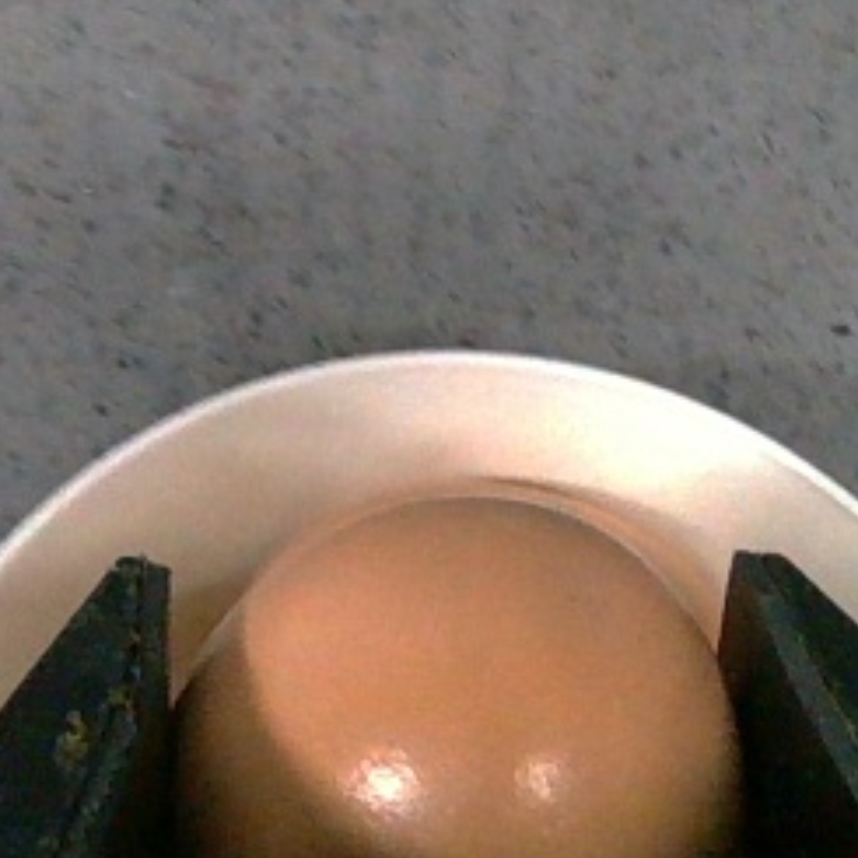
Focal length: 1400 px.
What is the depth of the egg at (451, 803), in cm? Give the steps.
Physical span ~ 3.6 cm
Edge pixels: (173, 803), (737, 803)
Apparent span = 737 - 173 = 564 px
Distance = focal length * physical span / apparent span = 1400 * 3.6 / 564 = 8.9 cm
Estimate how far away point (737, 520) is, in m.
0.151
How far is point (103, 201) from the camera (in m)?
0.230
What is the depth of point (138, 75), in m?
0.245
